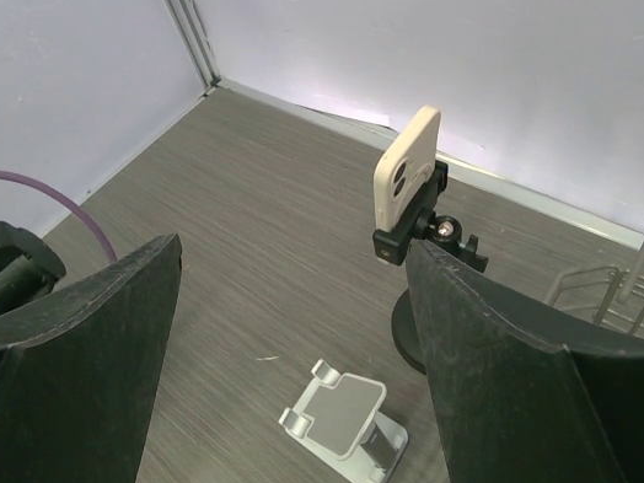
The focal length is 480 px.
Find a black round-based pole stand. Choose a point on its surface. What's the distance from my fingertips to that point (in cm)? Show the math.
Where the fingertips would meet: at (291, 250), depth ≈ 14.9 cm
Black round-based pole stand: at (403, 325), depth ≈ 50.6 cm
Forward = object depth − fingertip depth = 50.6 − 14.9 = 35.7 cm
Right of the fingertips ≈ 11.2 cm
Down from the fingertips ≈ 12.2 cm
Distance = √(forward² + right² + down²) = √(35.7² + 11.2² + 12.2²) = 39.4 cm
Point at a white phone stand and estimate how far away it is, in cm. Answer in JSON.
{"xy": [336, 419], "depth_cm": 38.3}
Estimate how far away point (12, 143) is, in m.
0.72
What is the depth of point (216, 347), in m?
0.55
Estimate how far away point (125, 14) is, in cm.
77.0
